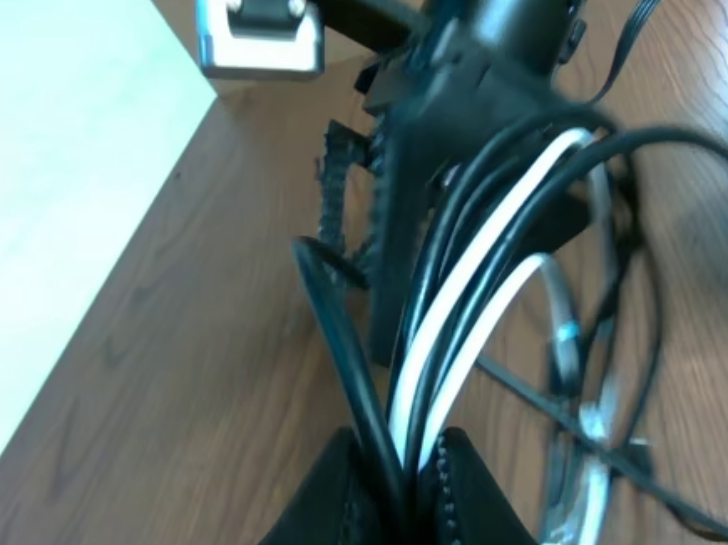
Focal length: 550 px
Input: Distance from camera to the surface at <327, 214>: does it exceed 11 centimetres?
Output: Yes
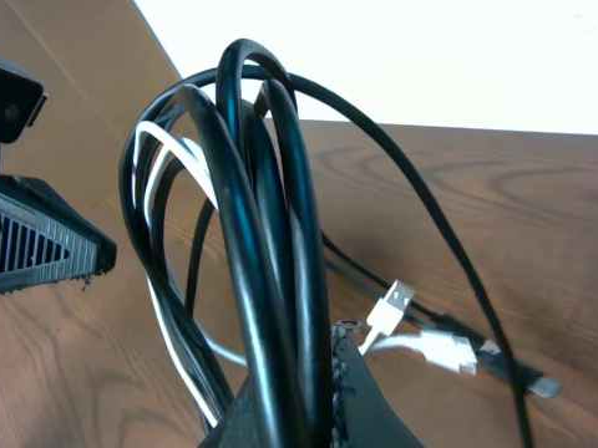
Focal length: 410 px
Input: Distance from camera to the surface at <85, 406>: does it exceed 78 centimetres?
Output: No
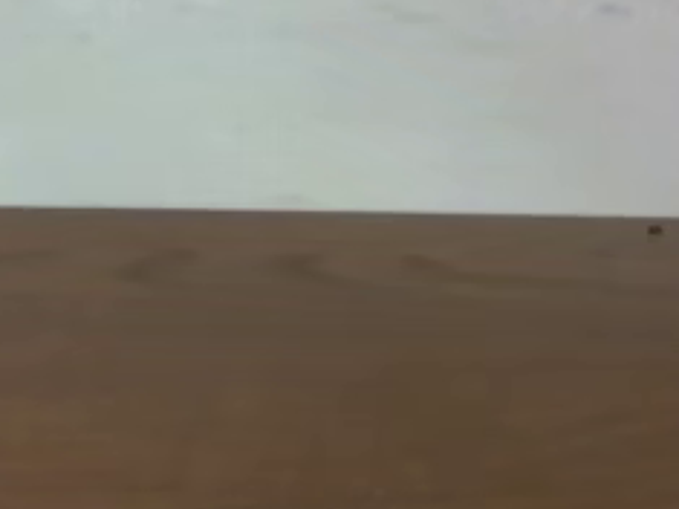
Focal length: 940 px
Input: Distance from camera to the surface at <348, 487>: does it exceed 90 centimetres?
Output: No
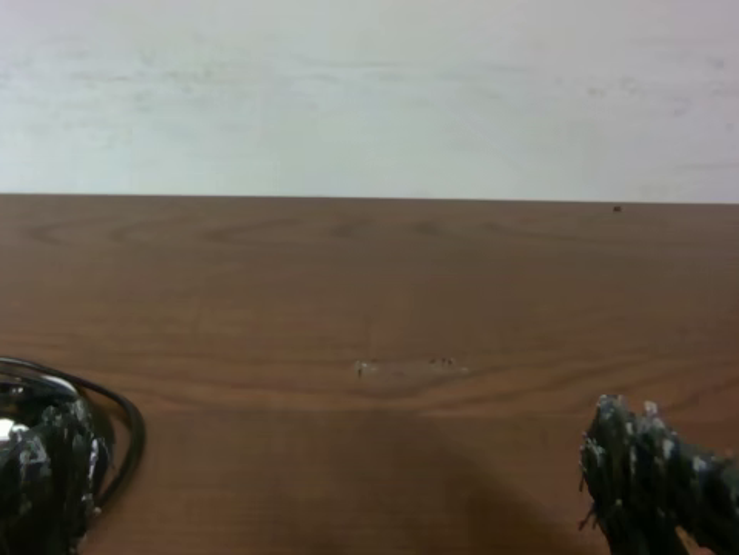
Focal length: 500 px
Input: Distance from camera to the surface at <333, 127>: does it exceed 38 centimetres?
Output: Yes
